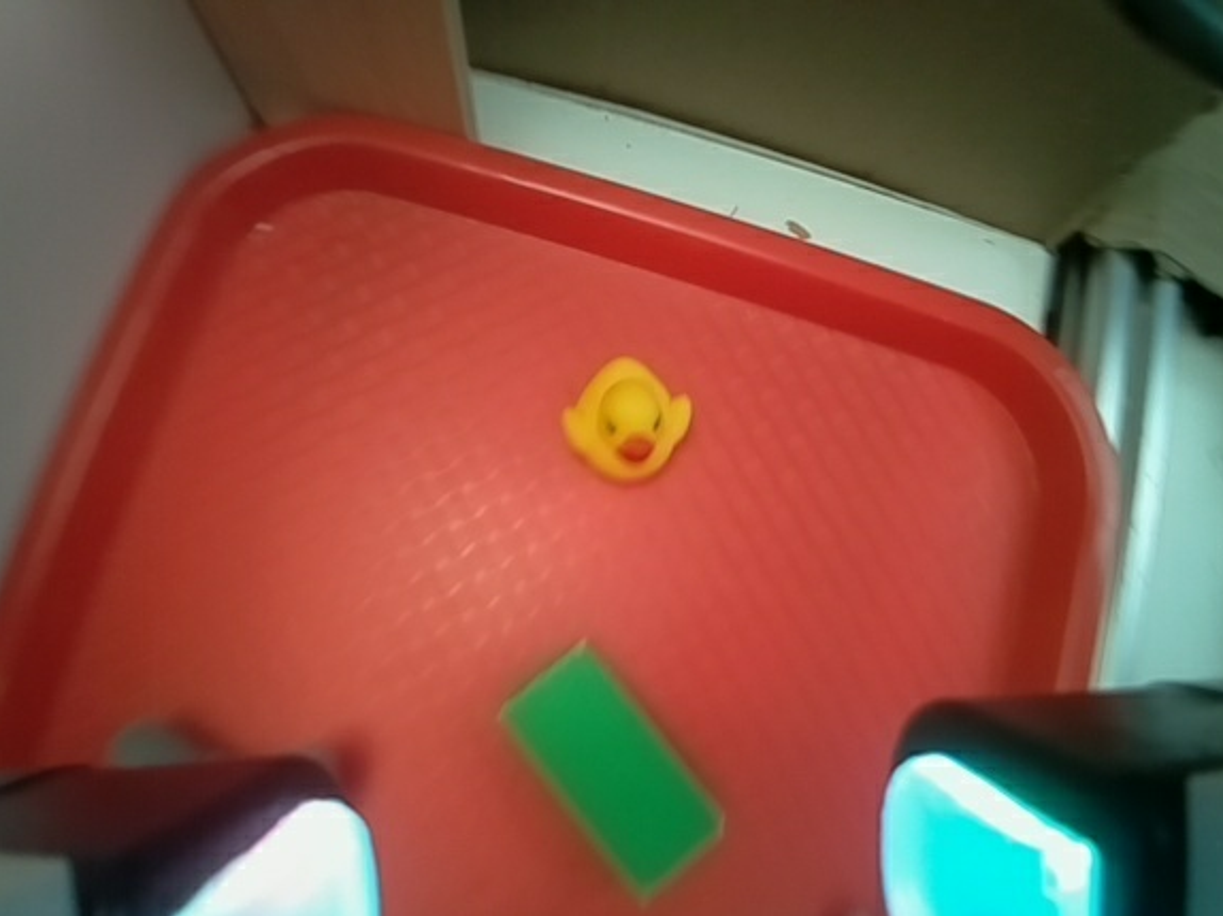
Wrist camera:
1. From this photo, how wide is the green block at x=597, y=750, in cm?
Roughly 3.2 cm.
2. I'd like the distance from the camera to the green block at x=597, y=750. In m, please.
Roughly 0.191 m.
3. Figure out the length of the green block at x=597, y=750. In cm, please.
Roughly 6.6 cm.
